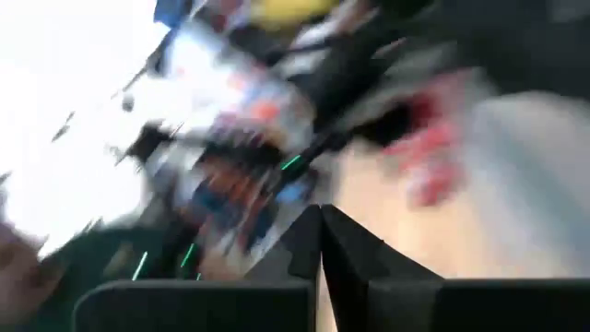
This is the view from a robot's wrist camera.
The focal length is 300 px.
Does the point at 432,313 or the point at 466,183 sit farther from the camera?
point at 466,183
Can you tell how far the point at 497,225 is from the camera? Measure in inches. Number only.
8.3
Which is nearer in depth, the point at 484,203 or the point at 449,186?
point at 484,203
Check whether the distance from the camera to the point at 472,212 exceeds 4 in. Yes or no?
Yes
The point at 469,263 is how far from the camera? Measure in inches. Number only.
8.4
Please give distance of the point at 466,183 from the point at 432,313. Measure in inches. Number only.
10.3
